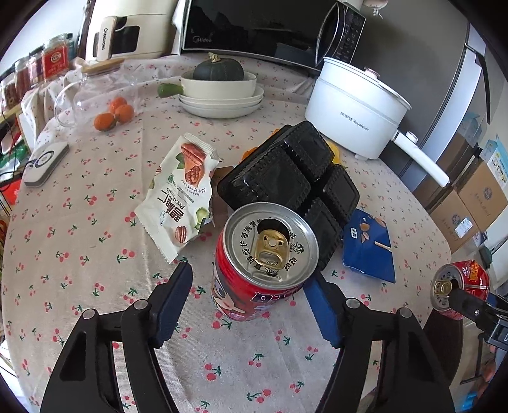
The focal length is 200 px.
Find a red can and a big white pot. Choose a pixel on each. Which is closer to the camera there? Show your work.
Red can: pixel (267, 253), depth ≈ 9.0 cm
Big white pot: pixel (351, 108), depth ≈ 30.3 cm
Compare the depths: 9.0 < 30.3
Closer: red can
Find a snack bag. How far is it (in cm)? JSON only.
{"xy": [175, 207], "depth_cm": 16.2}
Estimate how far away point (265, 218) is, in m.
0.102
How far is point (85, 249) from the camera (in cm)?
14.0
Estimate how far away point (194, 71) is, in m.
0.304
